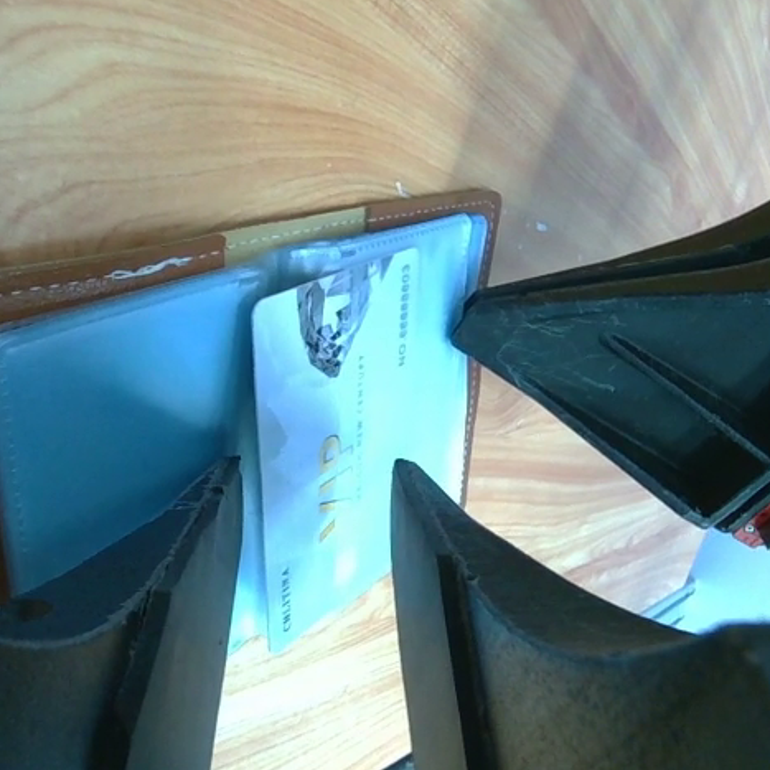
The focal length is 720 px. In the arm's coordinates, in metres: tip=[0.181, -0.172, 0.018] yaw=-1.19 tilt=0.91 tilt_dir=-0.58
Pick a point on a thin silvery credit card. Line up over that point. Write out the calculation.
Thin silvery credit card: pixel (333, 327)
Going straight down, the gripper lands at: (300, 465)
Gap right in the image ≈ 0.011 m
Gap up in the image ≈ 0.028 m
Image right, in the arm's axes = (cos(yaw), sin(yaw)) = (cos(-1.19), sin(-1.19)) = (0.372, -0.928)
Image up, in the arm's axes = (-sin(yaw), cos(yaw)) = (0.928, 0.372)
Move = gap right × image right + gap up × image up = 0.011 × (0.372, -0.928) + 0.028 × (0.928, 0.372) = (0.030, 0.000) m
Goal = tip + move = (0.181, -0.172) + (0.030, 0.000) = (0.211, -0.172) m
Length of the move = √(0.030² + 0.000²) = 0.030 m
Already lined up (within 0.02 m)? 0.030 ≥ 0.02, so no
